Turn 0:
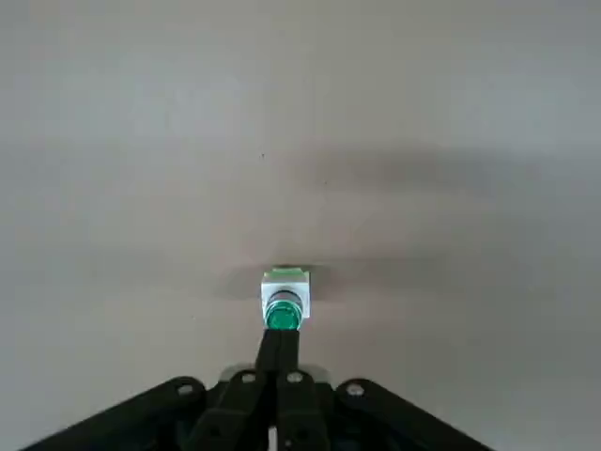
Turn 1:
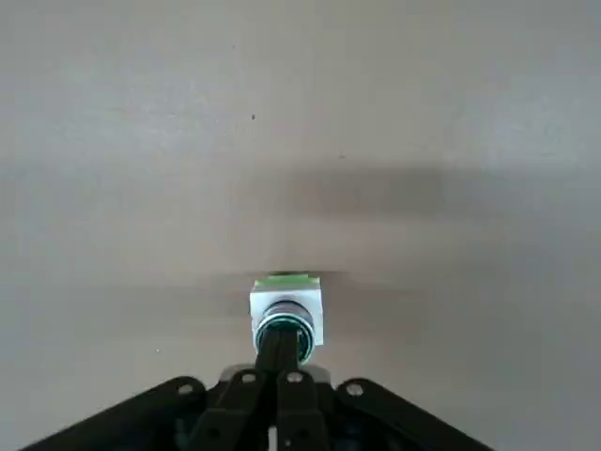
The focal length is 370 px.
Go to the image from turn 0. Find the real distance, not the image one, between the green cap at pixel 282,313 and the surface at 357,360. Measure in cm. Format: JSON {"estimate_cm": 12.1}
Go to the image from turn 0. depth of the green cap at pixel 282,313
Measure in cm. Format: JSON {"estimate_cm": 25.9}
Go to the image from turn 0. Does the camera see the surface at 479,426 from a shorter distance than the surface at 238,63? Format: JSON {"estimate": false}
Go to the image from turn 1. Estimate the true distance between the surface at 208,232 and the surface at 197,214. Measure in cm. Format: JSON {"estimate_cm": 1.3}
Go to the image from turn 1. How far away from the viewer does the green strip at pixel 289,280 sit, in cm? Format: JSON {"estimate_cm": 21.4}
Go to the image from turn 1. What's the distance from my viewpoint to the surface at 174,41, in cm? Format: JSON {"estimate_cm": 20.3}
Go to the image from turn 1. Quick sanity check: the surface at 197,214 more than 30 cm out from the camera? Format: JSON {"estimate": false}
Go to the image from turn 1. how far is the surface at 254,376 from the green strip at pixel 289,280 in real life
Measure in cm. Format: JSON {"estimate_cm": 10.5}
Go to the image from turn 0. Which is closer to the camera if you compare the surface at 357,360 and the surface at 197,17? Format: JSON {"estimate": "surface at 197,17"}
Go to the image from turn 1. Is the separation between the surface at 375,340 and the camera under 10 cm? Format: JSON {"estimate": false}
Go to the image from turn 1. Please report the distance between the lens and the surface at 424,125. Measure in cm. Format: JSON {"estimate_cm": 21.3}
